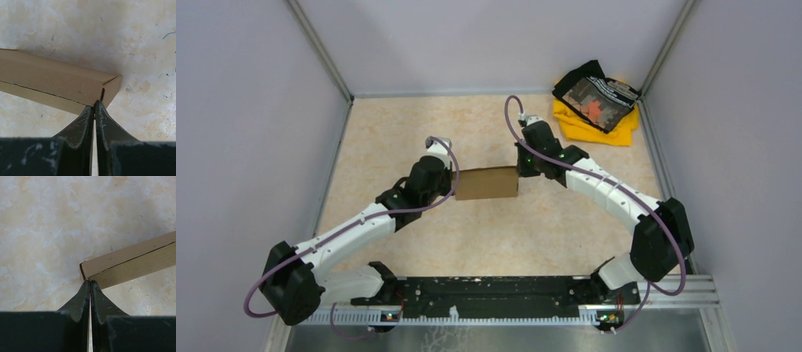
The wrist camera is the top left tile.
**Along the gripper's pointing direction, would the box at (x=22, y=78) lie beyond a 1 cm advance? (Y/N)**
Y.

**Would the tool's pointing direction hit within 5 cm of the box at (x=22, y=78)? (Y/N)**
N.

